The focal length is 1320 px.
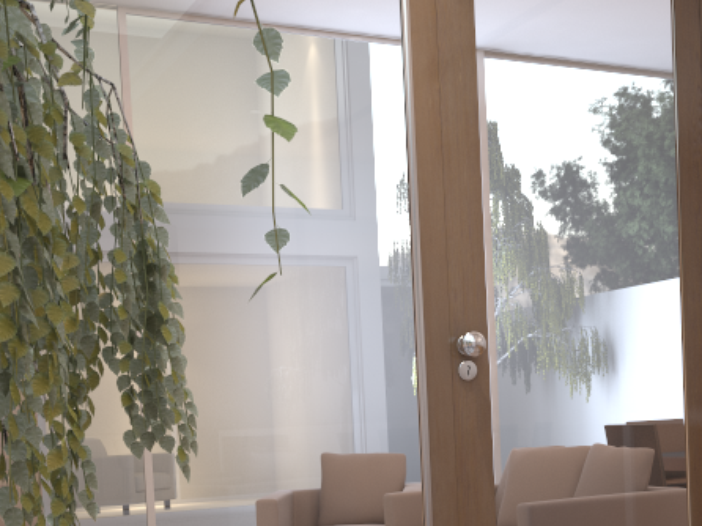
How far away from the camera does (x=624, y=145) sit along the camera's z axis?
4303 millimetres

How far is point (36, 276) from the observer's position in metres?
1.25

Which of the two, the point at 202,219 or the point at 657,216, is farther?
the point at 657,216

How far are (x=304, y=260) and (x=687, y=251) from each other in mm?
1277

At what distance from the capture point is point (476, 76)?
4.14 meters

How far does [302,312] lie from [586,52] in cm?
124

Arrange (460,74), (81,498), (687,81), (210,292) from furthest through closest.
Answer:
1. (687,81)
2. (460,74)
3. (210,292)
4. (81,498)

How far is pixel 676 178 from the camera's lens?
4.36 m

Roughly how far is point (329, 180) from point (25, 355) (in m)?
2.78

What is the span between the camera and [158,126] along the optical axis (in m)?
3.82

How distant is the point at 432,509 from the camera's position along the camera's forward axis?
3.92 meters

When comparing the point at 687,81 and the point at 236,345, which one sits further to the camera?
the point at 687,81

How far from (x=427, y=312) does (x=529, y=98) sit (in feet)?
2.46

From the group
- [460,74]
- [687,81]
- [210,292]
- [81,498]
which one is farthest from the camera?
[687,81]

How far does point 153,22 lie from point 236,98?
0.27 metres

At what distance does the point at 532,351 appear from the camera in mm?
4109

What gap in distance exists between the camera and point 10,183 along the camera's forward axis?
1.25m

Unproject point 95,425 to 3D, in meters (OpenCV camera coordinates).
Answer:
(-0.64, 0.43, 3.66)

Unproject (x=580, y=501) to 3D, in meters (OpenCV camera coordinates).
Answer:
(0.70, 0.73, 4.10)

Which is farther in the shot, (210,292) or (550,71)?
(550,71)

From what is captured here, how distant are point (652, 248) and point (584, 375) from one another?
0.49m

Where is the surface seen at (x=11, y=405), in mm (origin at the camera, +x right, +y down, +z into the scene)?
(-280, 126, 1238)

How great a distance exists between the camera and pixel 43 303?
1.25 metres
